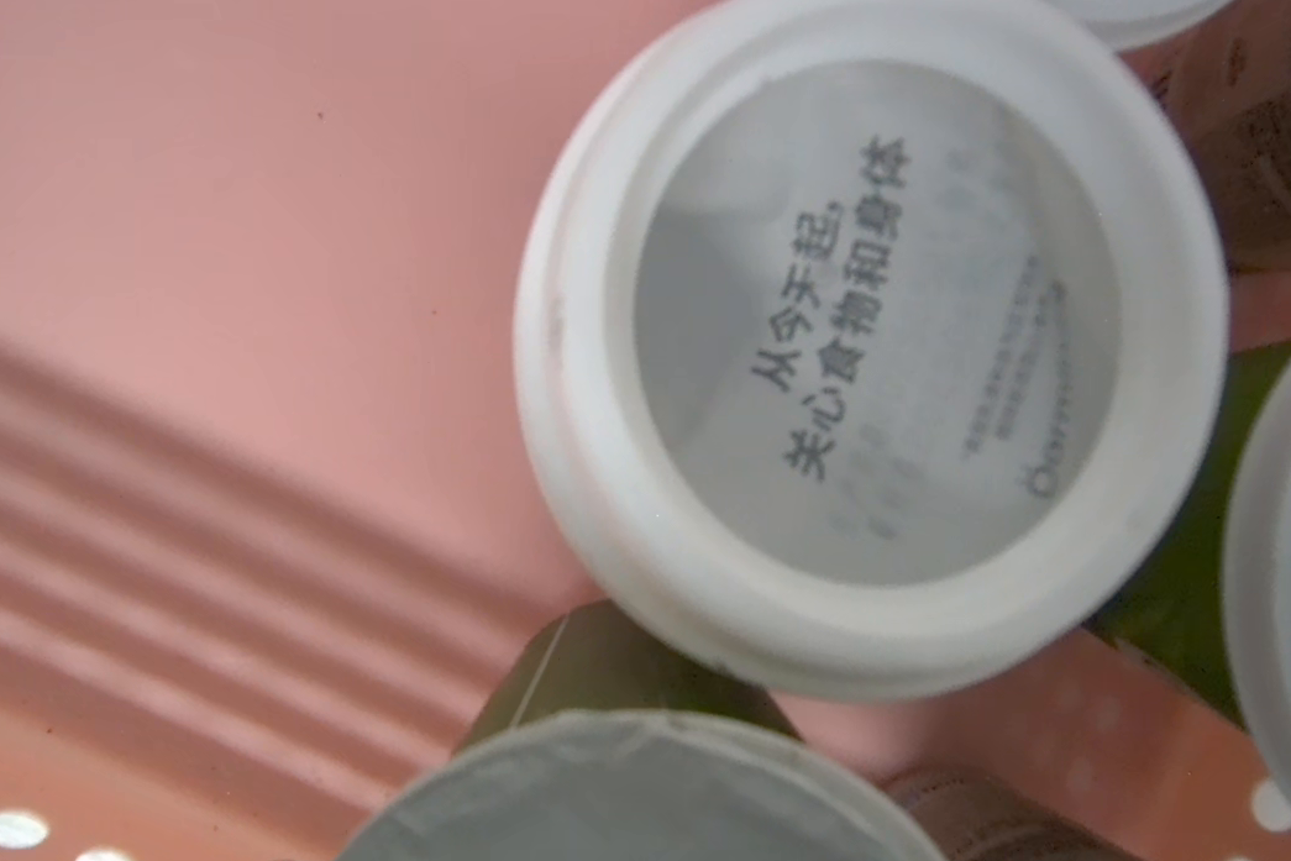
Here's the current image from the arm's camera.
To grasp the yogurt cup located at 869,334, the gripper must open about 3 inches.
The yogurt cup located at 869,334 sits 3 inches from the camera.
